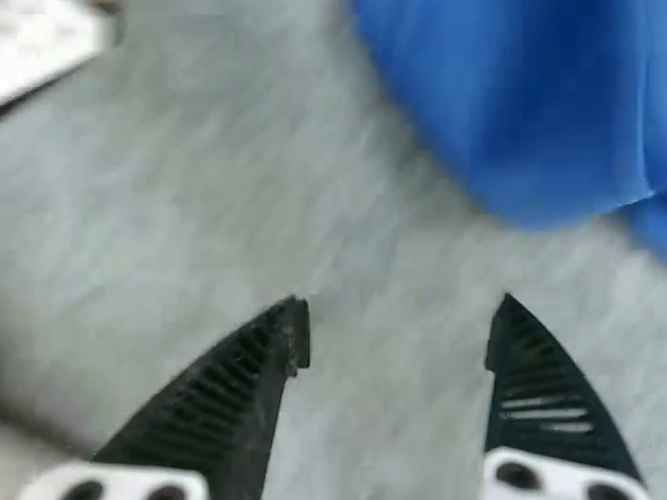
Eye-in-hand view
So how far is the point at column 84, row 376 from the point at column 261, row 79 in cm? 13.4 cm.
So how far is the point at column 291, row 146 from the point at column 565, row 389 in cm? 11.2 cm.
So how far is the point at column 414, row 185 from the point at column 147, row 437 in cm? 12.3 cm.
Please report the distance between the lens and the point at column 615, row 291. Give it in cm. 20.3 cm.
